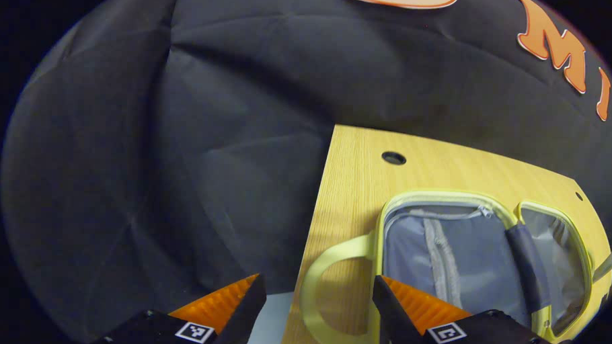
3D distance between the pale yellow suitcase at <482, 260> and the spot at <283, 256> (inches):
26.4
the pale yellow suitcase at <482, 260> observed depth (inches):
7.3
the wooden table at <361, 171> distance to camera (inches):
14.9
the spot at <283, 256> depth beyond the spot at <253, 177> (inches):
6.8
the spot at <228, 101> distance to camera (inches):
17.8
